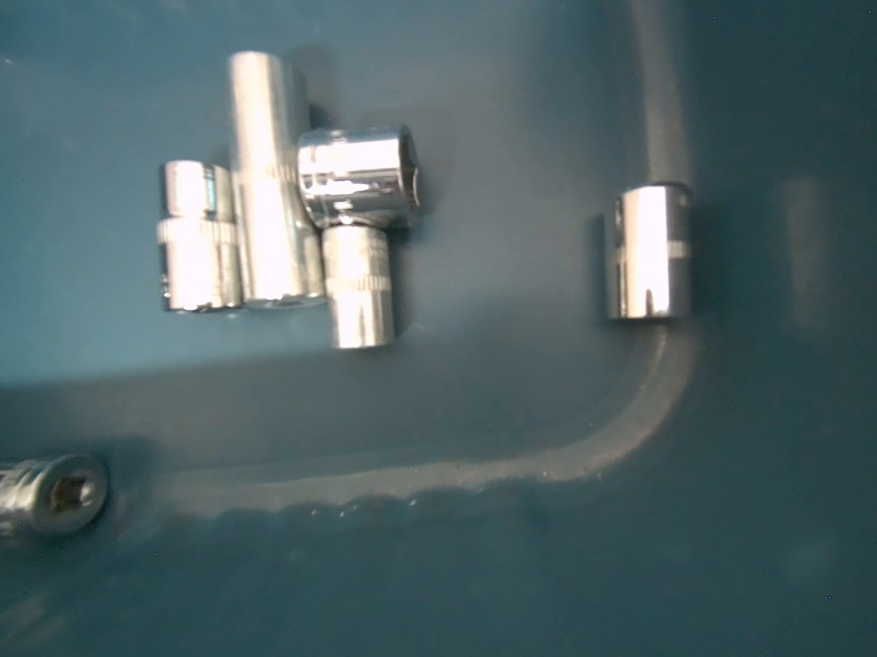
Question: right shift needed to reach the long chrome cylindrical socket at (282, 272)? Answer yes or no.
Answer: no

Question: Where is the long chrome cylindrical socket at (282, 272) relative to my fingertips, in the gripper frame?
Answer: 4.9 cm to the left, 6.1 cm up, 2.5 cm forward

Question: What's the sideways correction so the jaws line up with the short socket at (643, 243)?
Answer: 3.3 cm to the right

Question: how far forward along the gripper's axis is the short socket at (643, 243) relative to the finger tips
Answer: approx. 2.6 cm

